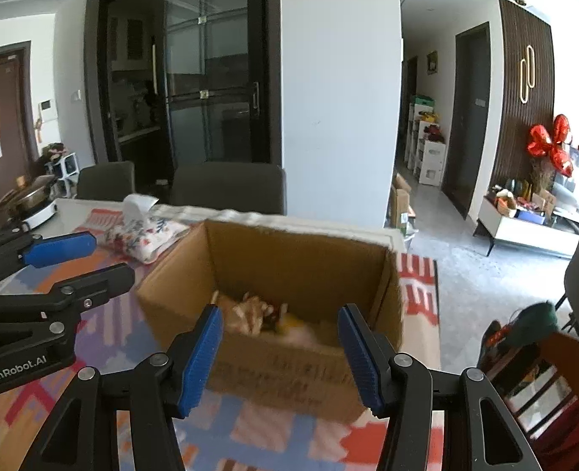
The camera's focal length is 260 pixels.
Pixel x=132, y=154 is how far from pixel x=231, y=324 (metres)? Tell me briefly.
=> Between pixel x=231, y=324 and pixel x=132, y=154, the distance is 2.39 m.
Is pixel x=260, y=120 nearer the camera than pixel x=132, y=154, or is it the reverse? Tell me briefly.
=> Of the two, pixel x=260, y=120 and pixel x=132, y=154, the one nearest the camera is pixel x=260, y=120.
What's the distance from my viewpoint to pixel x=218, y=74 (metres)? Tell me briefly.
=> Pixel x=218, y=74 appears at a camera distance of 1.28 m.
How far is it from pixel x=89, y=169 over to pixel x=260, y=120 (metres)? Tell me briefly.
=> The straight-line distance between pixel x=89, y=169 and pixel x=260, y=120 is 0.94 m.
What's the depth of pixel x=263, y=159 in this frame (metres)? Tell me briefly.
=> The depth of pixel x=263, y=159 is 1.49 m.
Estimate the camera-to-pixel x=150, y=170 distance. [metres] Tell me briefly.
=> In this image, the depth of pixel x=150, y=170 is roughly 2.36 m.
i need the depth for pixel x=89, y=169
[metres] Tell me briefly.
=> In camera coordinates, pixel x=89, y=169 has a depth of 0.87 m.
